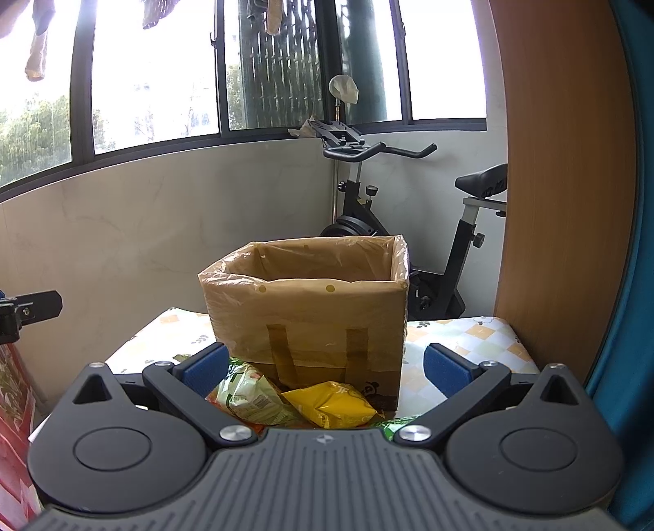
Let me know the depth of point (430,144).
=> 127.3 cm
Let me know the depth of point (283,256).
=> 59.5 cm
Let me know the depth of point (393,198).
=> 153.9 cm
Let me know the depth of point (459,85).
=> 118.5 cm
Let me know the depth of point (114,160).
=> 106.2 cm
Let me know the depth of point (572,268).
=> 50.3 cm
